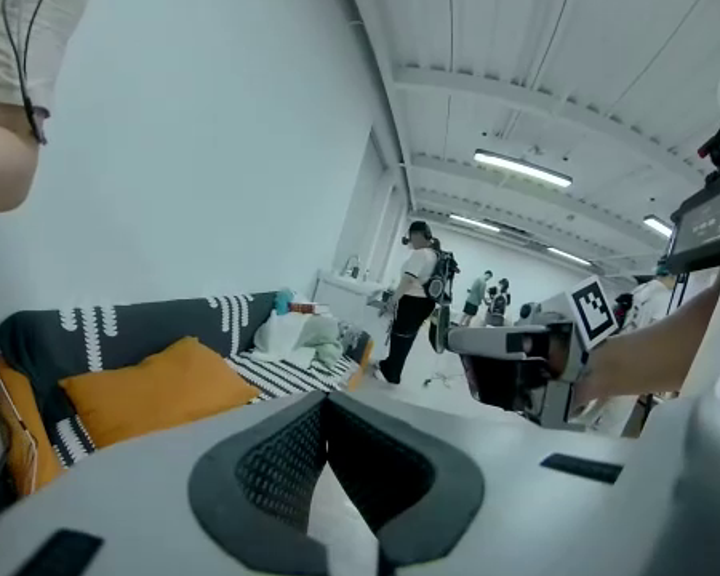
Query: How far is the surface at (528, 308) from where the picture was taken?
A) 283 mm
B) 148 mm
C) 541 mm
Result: A)
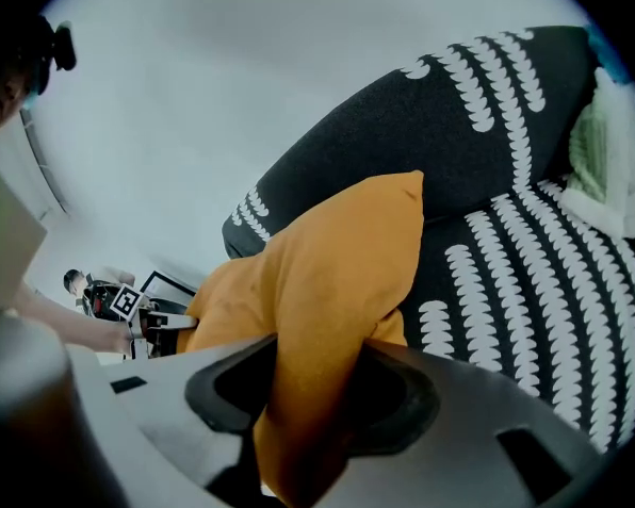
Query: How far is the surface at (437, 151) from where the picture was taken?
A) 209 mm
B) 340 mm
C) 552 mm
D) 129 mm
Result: A)
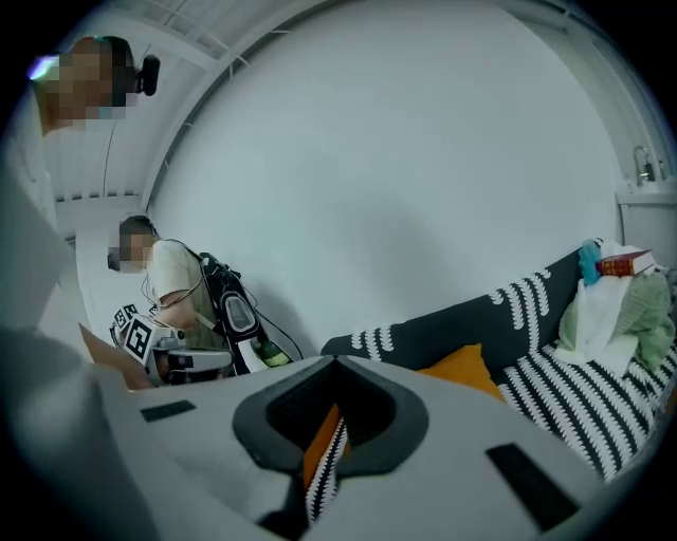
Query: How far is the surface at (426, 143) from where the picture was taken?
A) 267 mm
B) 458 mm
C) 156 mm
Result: B)
